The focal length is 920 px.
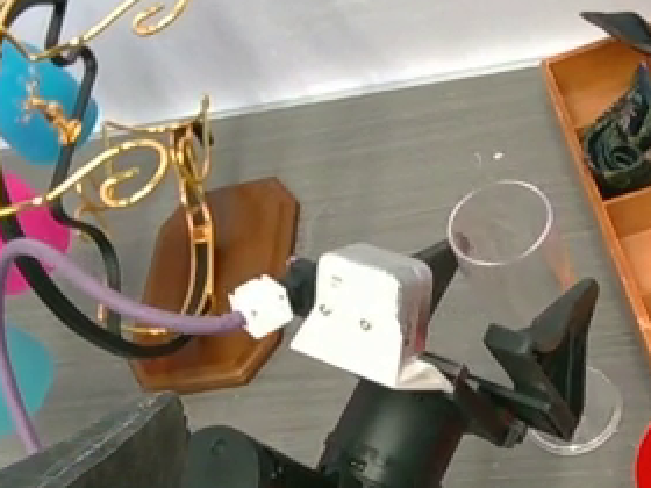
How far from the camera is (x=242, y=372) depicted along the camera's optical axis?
72.4 cm

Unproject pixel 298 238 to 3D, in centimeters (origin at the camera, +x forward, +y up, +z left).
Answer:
(80.8, 0.4, 2.2)

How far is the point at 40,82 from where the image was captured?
2.113ft

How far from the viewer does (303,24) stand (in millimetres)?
881

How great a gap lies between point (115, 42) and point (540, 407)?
0.671 metres

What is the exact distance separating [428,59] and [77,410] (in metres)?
0.450

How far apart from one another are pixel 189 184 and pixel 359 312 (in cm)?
47.5

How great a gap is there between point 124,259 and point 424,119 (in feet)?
1.008

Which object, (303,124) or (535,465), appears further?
(303,124)

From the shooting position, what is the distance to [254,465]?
345 mm

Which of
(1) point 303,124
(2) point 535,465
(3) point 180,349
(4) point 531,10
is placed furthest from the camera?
(1) point 303,124

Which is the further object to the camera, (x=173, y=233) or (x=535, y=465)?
(x=173, y=233)

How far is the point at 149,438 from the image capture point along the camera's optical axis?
0.136m

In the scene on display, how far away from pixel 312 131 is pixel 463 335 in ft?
0.980

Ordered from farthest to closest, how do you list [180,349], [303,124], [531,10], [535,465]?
[303,124]
[531,10]
[180,349]
[535,465]

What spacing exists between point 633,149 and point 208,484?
42.1 centimetres

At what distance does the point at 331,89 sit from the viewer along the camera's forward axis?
93.0 centimetres

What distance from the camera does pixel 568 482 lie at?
1.879 ft

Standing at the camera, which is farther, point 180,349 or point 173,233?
point 173,233

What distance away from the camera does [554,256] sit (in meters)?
0.480

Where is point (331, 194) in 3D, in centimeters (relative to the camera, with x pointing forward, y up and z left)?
(82.7, 4.4, -0.7)

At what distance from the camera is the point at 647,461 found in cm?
39.9

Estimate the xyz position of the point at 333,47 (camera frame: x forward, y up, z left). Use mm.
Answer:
(896, 187, -10)
